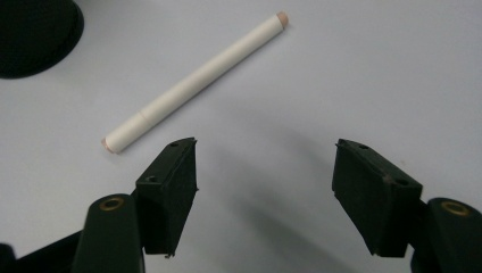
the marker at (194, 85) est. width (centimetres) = 1.2
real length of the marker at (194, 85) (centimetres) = 14.7
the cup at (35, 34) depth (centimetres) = 16.1
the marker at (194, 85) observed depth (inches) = 6.2
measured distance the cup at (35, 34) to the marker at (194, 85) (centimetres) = 11.1
